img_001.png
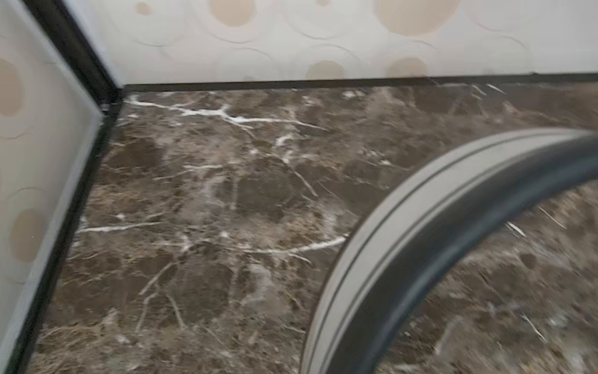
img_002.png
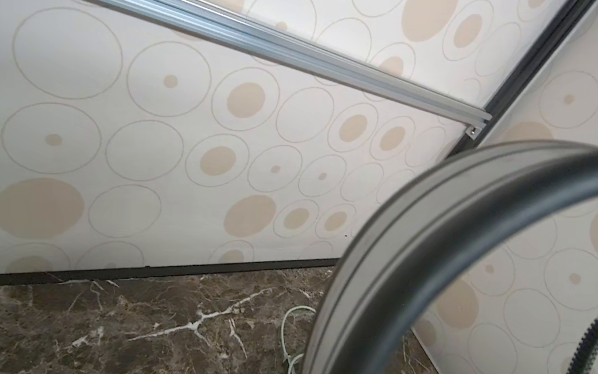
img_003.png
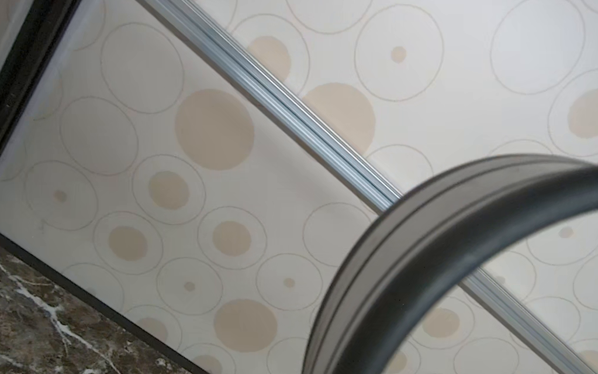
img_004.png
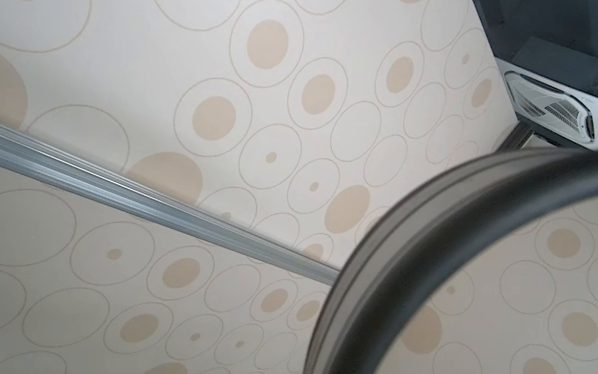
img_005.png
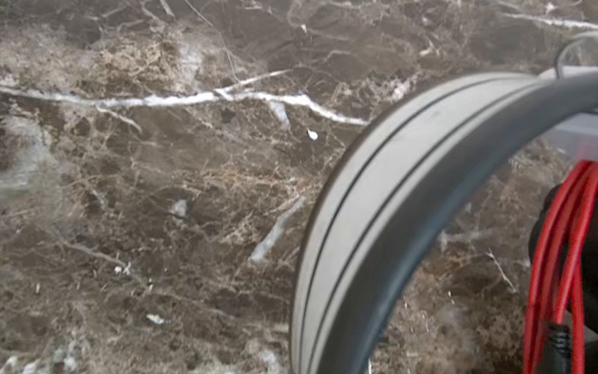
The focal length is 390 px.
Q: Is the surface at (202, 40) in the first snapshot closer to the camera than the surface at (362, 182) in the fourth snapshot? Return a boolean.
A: true
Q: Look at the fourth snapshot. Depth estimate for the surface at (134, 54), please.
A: roughly 0.428 meters
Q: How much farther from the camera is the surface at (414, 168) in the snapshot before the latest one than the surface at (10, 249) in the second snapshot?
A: 0.223 meters
